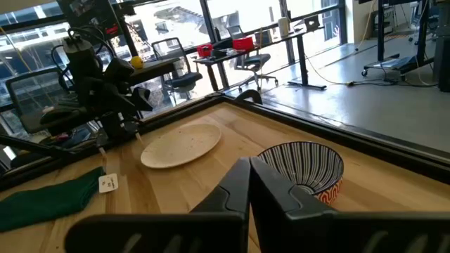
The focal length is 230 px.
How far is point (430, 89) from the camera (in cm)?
242.9
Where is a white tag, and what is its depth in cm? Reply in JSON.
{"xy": [108, 183], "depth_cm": 48.6}
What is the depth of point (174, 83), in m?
3.385
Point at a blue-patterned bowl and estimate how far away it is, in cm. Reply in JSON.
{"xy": [306, 161], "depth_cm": 35.0}
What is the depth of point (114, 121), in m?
0.674
